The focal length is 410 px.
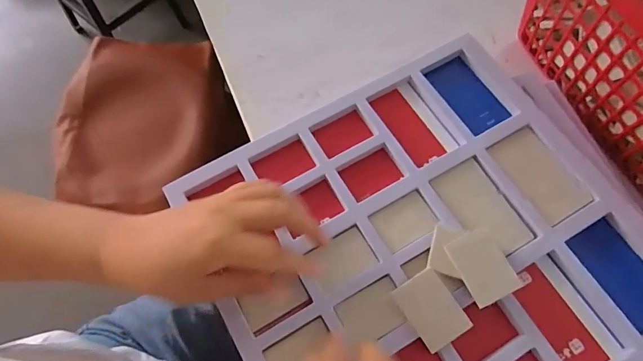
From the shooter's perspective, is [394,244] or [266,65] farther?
[266,65]

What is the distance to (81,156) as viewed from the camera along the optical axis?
66.1cm

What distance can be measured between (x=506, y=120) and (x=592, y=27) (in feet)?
0.37

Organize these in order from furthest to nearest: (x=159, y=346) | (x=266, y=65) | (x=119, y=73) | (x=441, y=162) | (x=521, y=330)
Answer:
(x=119, y=73) > (x=266, y=65) > (x=159, y=346) > (x=441, y=162) > (x=521, y=330)

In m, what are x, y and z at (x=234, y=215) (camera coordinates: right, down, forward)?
(-0.060, 0.024, 0.278)

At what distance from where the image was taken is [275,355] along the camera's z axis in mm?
320

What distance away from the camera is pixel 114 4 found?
4.573 ft

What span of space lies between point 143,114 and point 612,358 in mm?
698

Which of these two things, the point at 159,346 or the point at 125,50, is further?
the point at 125,50

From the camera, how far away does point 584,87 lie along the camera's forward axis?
0.42 m

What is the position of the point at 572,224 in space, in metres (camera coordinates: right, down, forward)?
(0.216, 0.038, 0.350)

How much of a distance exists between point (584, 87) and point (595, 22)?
7.5 cm

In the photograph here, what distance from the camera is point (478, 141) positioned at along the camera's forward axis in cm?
38.0

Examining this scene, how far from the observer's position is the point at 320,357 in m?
0.26

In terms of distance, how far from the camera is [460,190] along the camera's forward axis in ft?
1.18

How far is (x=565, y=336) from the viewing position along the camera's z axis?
330 mm

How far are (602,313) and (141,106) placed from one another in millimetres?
694

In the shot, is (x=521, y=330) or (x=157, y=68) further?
(x=157, y=68)

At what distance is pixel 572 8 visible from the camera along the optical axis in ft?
1.32

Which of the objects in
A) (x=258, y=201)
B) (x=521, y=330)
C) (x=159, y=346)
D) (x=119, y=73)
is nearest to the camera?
(x=258, y=201)

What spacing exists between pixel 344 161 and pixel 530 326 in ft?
0.67

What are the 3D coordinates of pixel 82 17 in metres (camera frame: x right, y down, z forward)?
(-0.803, -0.550, 1.361)

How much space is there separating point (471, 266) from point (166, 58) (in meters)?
0.65
